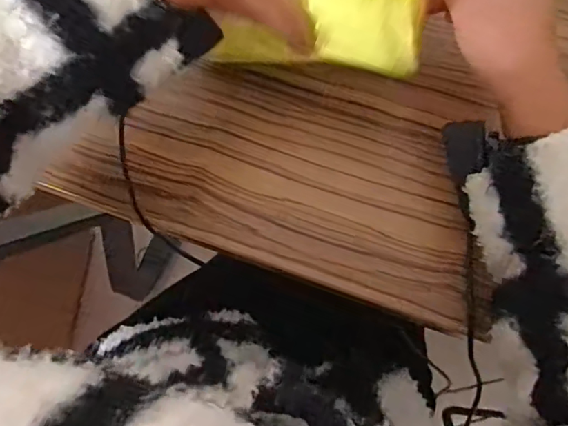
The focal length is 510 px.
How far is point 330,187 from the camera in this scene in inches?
16.20

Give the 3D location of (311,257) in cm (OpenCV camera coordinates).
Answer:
(2.1, 3.2, 40.1)

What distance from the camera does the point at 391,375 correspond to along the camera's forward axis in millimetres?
469

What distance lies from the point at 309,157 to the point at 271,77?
7.4 centimetres

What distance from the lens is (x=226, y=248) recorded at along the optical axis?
398 millimetres

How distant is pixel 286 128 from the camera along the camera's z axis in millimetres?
419

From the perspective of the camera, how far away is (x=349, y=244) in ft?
1.31

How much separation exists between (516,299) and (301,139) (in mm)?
195

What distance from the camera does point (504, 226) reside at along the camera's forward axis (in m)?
0.32

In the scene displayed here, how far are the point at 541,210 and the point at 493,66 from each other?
9.6 cm

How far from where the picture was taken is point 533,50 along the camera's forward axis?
0.31 metres

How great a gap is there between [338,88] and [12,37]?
0.25 meters

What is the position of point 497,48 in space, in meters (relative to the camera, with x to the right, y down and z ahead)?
(0.135, -0.105, 0.316)

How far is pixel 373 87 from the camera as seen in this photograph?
415mm

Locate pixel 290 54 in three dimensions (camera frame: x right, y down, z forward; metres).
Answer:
(0.005, -0.122, 0.381)

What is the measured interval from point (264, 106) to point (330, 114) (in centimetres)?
5.5

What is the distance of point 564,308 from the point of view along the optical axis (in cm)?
30.1

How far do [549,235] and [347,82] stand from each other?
0.20m
